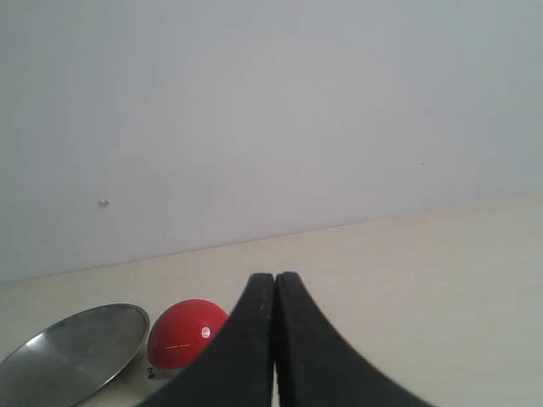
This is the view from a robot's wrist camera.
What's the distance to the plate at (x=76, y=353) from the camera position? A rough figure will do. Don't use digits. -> Fifty-two centimetres.
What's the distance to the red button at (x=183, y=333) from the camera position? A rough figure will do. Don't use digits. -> Forty-two centimetres.
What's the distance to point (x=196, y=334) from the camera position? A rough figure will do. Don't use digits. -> Forty-two centimetres.
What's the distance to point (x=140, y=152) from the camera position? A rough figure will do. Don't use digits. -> Seventy centimetres.
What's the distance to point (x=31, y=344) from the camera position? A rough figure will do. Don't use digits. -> Fifty-six centimetres.
